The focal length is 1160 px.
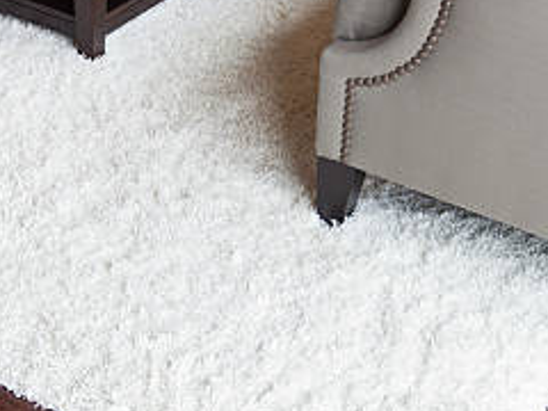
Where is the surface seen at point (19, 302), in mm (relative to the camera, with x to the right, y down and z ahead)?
(-410, 156, 1844)

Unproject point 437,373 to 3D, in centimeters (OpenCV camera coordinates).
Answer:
(25, 26, 179)

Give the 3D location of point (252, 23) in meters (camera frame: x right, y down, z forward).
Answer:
(-0.05, -0.41, 2.64)

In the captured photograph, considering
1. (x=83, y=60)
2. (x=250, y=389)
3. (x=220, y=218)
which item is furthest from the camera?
(x=83, y=60)

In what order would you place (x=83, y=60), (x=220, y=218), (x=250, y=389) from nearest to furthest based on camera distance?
1. (x=250, y=389)
2. (x=220, y=218)
3. (x=83, y=60)

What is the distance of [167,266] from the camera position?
194cm

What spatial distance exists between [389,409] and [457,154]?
43 centimetres

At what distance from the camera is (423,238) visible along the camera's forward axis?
2.05 metres

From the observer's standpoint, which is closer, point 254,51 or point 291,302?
point 291,302

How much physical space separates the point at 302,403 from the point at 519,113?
54 cm

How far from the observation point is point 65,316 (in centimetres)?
182

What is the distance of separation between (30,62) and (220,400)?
1036mm

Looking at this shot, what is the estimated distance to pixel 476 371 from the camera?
1.81 m

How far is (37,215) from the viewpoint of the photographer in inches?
79.6

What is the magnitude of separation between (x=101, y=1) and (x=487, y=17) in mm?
990

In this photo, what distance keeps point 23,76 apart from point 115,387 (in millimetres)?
911

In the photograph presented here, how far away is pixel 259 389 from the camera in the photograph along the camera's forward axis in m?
1.73

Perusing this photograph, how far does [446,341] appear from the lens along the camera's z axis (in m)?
1.85

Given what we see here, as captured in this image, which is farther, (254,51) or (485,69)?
(254,51)

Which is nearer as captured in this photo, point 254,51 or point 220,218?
point 220,218

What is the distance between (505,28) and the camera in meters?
1.71

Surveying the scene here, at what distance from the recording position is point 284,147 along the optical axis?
225 cm

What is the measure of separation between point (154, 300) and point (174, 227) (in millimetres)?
193
